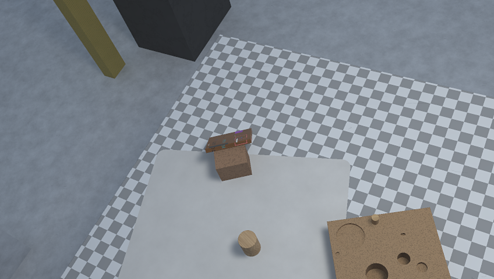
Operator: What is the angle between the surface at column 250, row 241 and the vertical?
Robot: 90 deg
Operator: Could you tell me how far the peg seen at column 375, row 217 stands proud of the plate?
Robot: 0.018m
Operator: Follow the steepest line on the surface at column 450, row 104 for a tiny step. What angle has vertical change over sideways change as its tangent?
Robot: 0 deg
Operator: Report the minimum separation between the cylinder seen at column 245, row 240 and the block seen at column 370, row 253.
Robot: 0.129m
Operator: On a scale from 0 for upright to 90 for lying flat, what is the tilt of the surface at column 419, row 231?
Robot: 90 deg
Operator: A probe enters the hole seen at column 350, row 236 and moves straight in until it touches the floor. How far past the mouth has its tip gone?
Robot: 0.005m
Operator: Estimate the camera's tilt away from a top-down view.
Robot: 35 deg
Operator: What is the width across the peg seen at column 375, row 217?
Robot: 0.013m
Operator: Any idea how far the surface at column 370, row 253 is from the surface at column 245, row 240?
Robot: 0.218m
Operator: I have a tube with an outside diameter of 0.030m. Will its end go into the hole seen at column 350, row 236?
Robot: Yep
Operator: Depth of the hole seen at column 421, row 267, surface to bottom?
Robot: 0.007m
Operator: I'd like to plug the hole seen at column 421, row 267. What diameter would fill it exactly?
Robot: 0.017m
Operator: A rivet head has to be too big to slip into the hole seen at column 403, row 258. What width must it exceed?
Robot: 0.021m
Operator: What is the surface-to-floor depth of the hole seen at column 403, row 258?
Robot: 0.024m
